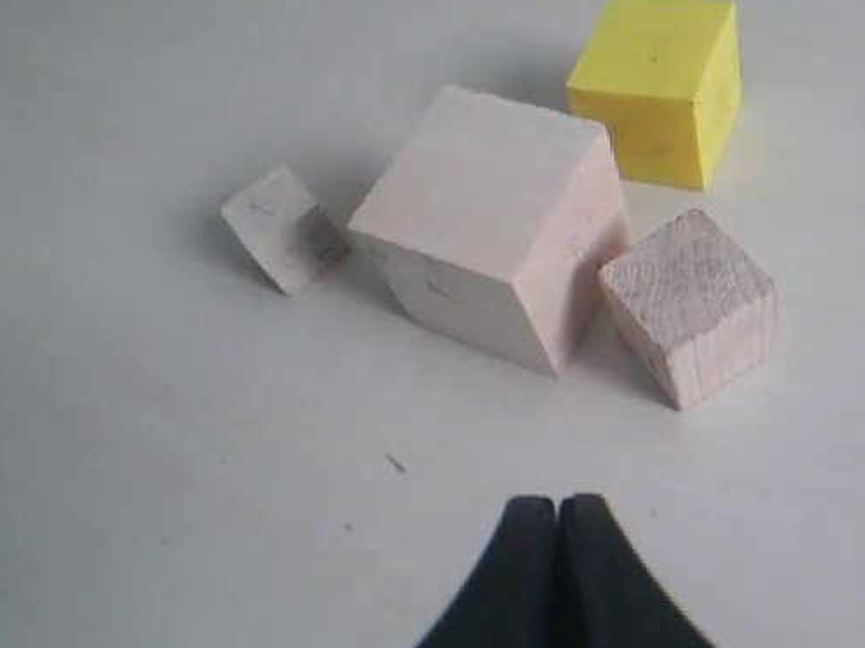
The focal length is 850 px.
A hand sweeping in sideways from the left side of the frame would come level with which one first, the yellow cube near (656, 77) or the medium wooden cube near (493, 220)?
(A) the medium wooden cube
(B) the yellow cube
(A) the medium wooden cube
Someone named the side of the yellow cube near (656, 77) that the medium wooden cube near (493, 220) is on and got it wrong. Which side did they name, left or right?
(A) right
(B) left
(A) right
